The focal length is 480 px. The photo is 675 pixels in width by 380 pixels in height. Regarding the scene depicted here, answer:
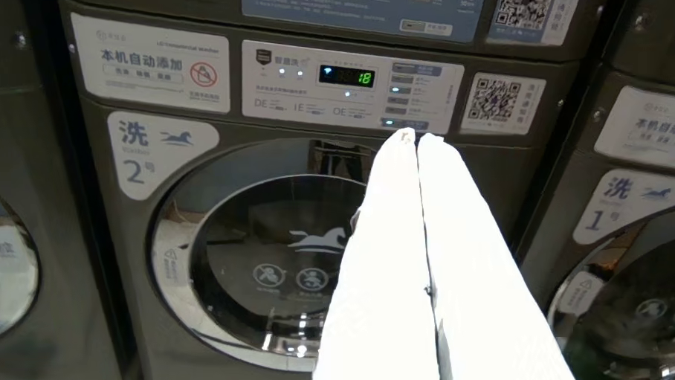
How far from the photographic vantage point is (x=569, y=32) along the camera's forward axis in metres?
0.59

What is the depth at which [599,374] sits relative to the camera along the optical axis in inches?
38.61

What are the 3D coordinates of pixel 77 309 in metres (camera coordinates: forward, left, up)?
(0.945, 0.485, -0.224)

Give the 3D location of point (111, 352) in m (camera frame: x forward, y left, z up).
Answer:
(1.047, 0.470, -0.337)

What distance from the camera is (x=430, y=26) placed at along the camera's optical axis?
58.0 cm

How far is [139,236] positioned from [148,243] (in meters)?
0.02

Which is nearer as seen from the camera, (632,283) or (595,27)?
(595,27)

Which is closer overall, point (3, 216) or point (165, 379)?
point (3, 216)

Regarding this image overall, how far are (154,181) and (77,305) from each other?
0.37 metres

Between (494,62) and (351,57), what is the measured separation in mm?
186

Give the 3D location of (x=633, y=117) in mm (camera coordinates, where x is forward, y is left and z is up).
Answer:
(642, -410, 100)

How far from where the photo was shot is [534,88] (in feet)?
2.11

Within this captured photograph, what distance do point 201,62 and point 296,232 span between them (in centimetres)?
31.5

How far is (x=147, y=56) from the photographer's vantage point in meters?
0.61

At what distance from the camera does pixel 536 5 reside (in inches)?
22.50

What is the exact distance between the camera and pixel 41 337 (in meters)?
0.98

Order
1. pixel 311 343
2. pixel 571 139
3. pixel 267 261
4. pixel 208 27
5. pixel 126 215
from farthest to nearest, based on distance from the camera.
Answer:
pixel 311 343, pixel 267 261, pixel 126 215, pixel 571 139, pixel 208 27

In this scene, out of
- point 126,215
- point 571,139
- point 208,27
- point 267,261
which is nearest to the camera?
point 208,27

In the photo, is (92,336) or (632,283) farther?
(92,336)

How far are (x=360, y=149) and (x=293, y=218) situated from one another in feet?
0.57

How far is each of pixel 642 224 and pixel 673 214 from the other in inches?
1.86

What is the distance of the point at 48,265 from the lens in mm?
866

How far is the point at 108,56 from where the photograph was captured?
2.033 feet
